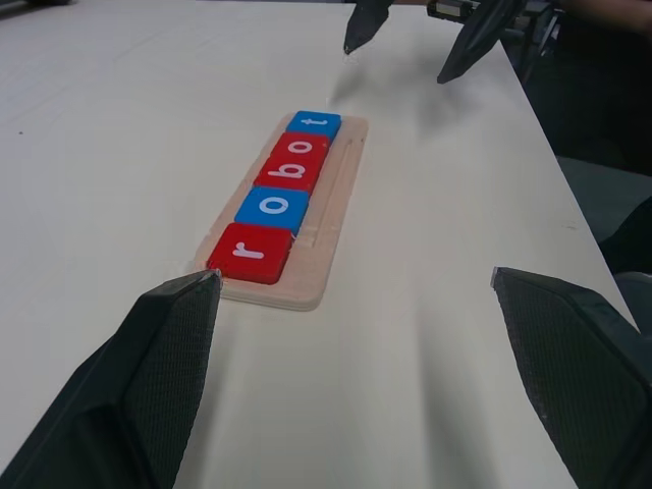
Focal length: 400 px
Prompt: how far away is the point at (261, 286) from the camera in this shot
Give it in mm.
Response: Approx. 158 mm.

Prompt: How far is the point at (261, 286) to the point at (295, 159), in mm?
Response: Approx. 91 mm.

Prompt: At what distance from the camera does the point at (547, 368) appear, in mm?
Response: Approx. 80 mm.

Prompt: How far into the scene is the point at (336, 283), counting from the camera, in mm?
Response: Approx. 169 mm.

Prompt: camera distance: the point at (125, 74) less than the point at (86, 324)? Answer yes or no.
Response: No.

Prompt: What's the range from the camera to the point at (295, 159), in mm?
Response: Approx. 222 mm.

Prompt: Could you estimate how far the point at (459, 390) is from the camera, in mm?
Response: Approx. 135 mm.

